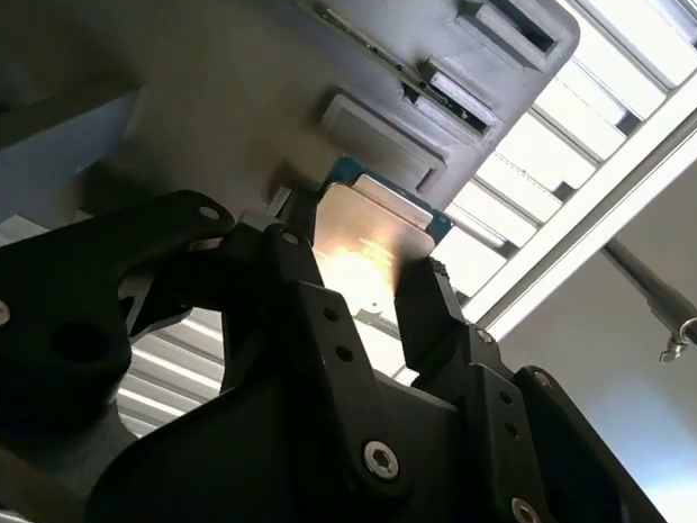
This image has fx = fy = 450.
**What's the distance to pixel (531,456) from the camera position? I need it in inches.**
Approx. 3.1 inches

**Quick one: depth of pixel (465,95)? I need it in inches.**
Approx. 6.8 inches

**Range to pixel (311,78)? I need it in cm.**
Approx. 18.6 centimeters

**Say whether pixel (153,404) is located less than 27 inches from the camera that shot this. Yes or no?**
Yes

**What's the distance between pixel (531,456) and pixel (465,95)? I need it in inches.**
Approx. 5.4 inches

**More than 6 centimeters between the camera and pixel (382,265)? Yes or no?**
Yes

